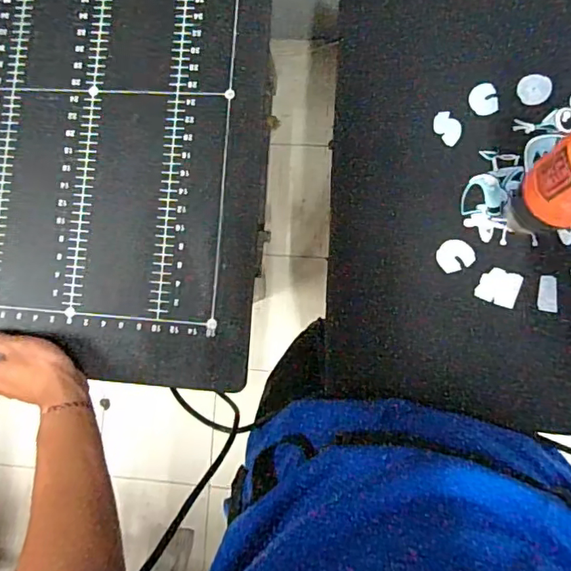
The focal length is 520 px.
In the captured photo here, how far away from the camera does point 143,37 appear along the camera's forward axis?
22.54 inches

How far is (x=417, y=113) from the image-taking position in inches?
21.17

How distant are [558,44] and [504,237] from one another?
218 millimetres

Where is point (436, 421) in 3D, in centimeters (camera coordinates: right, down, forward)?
(14.0, 12.2, 50.6)

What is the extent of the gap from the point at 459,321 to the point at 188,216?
1.003 feet

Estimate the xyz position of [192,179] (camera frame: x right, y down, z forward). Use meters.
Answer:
(-0.103, -0.119, 0.559)

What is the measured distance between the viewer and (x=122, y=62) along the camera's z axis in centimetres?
57.1

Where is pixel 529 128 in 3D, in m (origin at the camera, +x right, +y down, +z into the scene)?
(0.255, -0.166, 0.528)

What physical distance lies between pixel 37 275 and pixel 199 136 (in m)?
0.240

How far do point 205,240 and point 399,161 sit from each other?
0.744 feet

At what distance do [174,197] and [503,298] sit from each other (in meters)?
0.363

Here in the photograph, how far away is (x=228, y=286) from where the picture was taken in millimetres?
563

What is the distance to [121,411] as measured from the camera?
152.6 centimetres

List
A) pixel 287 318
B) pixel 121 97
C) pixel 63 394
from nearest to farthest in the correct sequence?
1. pixel 63 394
2. pixel 121 97
3. pixel 287 318

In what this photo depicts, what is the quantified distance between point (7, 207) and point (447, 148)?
499 mm

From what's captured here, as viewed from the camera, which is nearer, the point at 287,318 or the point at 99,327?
the point at 99,327

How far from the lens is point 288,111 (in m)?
1.375

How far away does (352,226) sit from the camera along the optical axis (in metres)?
0.572

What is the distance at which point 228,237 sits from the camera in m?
0.558

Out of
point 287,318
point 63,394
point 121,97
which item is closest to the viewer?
point 63,394

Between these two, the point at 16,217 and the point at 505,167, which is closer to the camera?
the point at 505,167

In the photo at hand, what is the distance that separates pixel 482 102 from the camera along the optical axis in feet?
1.736

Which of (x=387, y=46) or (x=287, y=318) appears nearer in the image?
(x=387, y=46)
